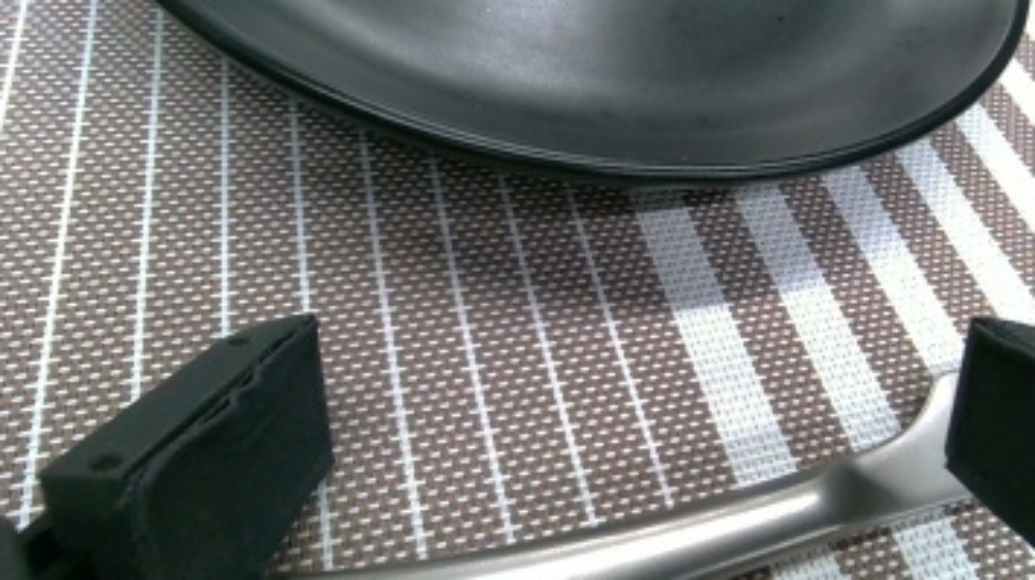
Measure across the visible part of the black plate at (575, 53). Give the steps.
Physical size: about 13.9 cm
Edges: (252, 65), (1004, 65)
Size in the image = 1004 - 252 = 752 px
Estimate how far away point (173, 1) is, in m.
0.10
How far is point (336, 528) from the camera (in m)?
0.09
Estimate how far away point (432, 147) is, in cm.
9.7
